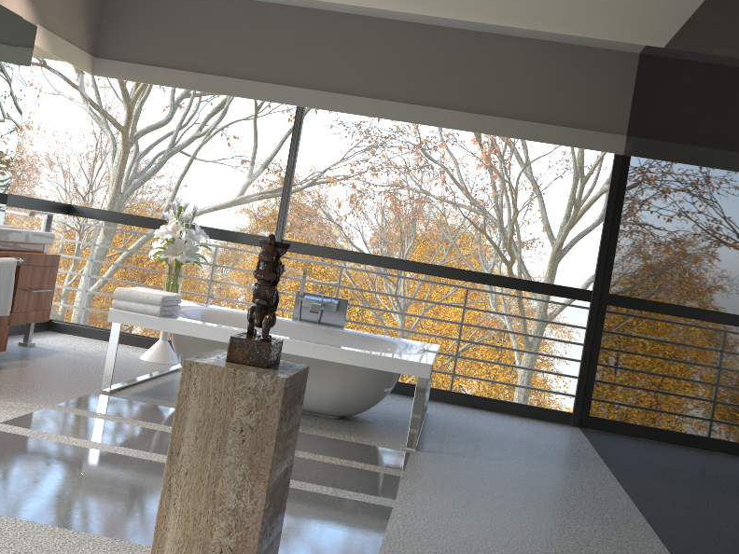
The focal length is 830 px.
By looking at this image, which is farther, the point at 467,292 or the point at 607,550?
the point at 467,292

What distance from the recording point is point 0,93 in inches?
224

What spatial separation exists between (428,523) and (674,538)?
108cm

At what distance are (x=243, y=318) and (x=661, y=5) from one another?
349cm

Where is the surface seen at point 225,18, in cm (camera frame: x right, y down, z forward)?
(-120, -215, 683)

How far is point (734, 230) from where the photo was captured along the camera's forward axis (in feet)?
11.1

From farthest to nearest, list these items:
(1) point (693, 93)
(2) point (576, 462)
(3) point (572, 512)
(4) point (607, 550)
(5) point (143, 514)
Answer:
(2) point (576, 462) > (1) point (693, 93) > (3) point (572, 512) > (4) point (607, 550) > (5) point (143, 514)

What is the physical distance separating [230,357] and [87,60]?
5.27 metres

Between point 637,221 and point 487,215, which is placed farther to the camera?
point 487,215

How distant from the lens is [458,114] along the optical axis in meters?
6.59

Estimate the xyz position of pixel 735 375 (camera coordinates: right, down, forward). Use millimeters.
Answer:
(1386, 372, 3111)

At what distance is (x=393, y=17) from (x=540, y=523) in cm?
434

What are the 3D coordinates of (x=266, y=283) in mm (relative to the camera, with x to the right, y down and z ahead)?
(-292, 16, 2359)

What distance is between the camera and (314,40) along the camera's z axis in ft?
22.1

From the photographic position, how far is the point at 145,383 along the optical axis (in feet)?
17.9

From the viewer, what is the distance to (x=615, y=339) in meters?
5.60

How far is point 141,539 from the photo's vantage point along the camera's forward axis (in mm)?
2816

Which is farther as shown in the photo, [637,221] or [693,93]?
[637,221]

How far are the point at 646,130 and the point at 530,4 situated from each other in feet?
4.20

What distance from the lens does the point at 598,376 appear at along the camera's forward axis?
19.7 ft

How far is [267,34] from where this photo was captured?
679cm

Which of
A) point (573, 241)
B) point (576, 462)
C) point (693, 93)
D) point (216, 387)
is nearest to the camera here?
point (216, 387)

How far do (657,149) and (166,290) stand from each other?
3711mm
